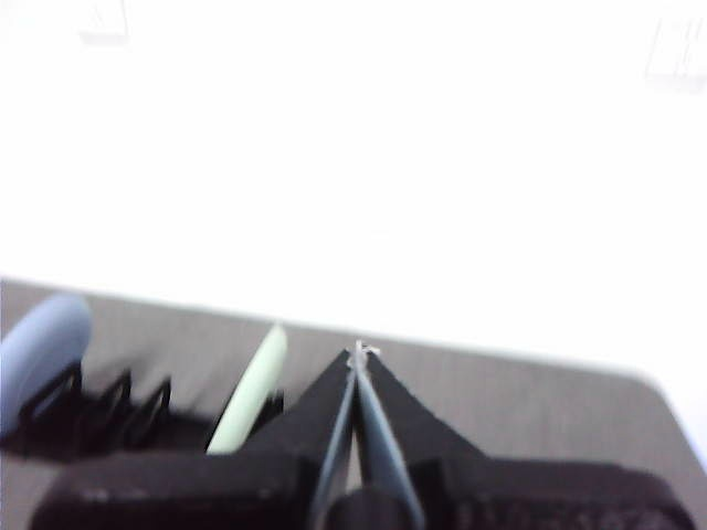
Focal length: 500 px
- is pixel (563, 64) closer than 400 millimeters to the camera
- No
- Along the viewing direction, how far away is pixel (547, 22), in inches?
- About 27.8 inches
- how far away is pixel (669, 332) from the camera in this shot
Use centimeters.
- About 84.9 centimeters
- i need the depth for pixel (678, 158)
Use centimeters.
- About 74.7 centimeters
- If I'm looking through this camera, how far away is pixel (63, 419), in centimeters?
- About 66.3 centimeters
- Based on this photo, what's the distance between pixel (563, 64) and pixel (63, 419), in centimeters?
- About 84.8 centimeters
